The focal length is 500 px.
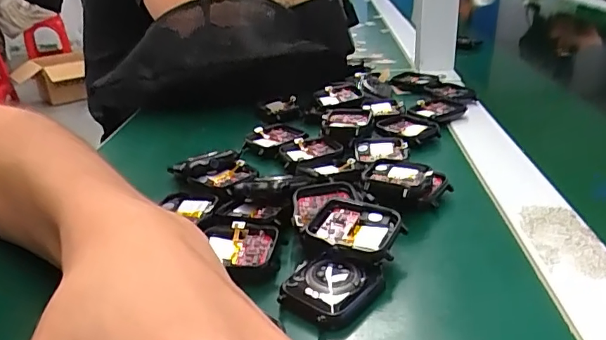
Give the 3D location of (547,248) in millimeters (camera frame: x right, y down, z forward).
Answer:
(124, 40, 251)

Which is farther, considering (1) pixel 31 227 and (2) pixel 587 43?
(2) pixel 587 43

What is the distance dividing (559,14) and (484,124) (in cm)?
174.6

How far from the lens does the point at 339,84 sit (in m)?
0.470

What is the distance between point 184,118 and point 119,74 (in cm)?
7.4

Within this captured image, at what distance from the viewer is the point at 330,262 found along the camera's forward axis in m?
0.234

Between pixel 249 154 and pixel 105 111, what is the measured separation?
27.0 cm

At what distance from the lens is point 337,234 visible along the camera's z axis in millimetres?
252

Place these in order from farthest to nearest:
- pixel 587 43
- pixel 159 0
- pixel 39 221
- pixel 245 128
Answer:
pixel 587 43
pixel 159 0
pixel 245 128
pixel 39 221

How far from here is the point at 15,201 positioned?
239mm

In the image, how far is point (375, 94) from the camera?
1.489 feet

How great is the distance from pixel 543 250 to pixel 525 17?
1969mm

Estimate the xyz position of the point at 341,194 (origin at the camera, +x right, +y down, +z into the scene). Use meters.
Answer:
(0.021, 0.014, 0.277)

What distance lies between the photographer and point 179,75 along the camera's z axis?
45.8cm

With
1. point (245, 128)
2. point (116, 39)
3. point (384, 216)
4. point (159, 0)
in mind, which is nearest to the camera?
point (384, 216)

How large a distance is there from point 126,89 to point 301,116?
0.183 m

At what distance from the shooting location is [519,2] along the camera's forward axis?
1841 mm

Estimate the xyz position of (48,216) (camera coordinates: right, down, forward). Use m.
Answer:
(-0.107, 0.020, 0.209)

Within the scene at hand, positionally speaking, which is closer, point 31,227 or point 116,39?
point 31,227

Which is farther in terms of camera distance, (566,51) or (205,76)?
(566,51)

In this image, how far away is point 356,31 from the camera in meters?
0.784

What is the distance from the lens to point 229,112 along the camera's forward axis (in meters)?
0.475

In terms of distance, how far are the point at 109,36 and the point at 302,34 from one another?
2.031 ft
